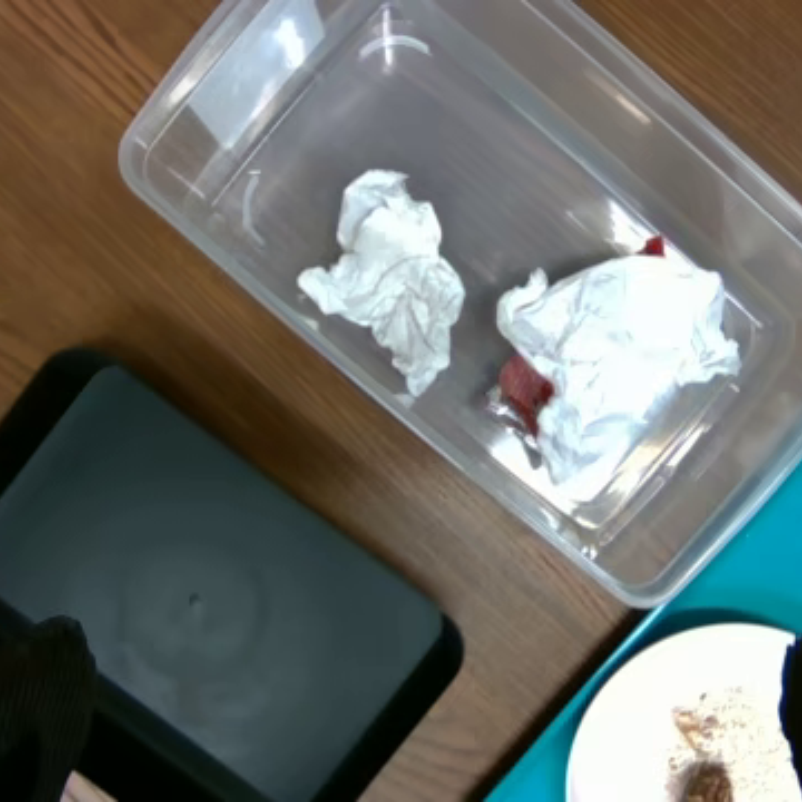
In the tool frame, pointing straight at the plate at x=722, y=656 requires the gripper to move down.
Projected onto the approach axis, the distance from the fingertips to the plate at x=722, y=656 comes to 24.0 centimetres.
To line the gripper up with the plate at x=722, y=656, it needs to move 16.2 centimetres to the right.
